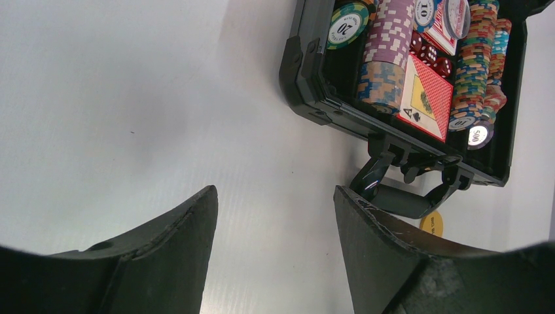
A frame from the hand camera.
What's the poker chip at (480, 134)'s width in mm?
around 29 millimeters
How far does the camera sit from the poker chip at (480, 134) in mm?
around 342 millimeters
